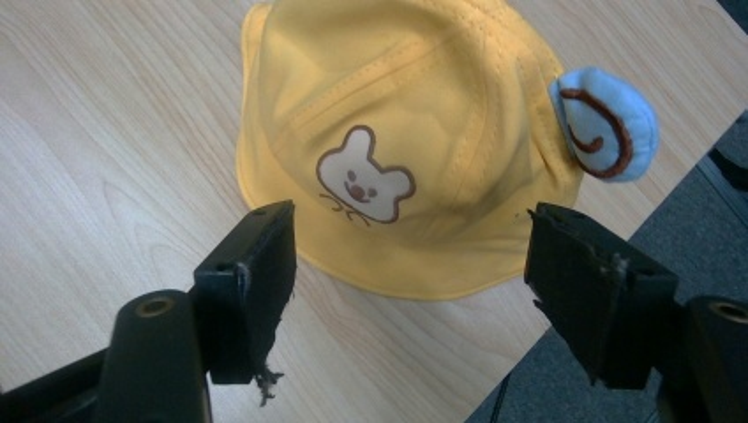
Which side edge of the image does the yellow hat fail to be nearer to than the light blue ear, left or right?
right
Starting at the light blue ear and applying the offset to the yellow hat twice, on which side of the yellow hat do you land, right or left?
left
